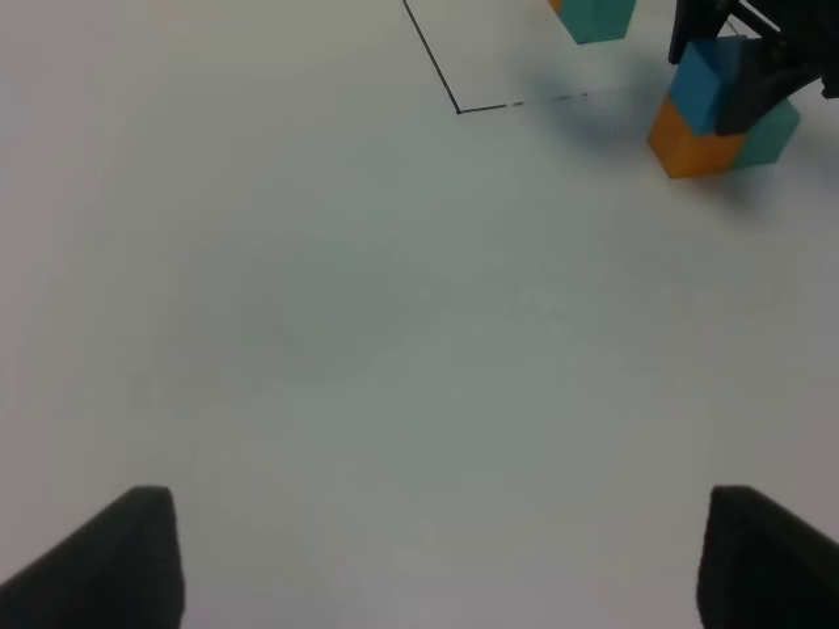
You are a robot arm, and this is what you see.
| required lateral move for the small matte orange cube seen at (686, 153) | right |
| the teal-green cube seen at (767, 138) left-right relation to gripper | right |
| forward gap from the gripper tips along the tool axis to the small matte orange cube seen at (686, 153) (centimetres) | 38.3 |
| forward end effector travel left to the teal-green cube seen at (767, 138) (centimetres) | 39.5 |
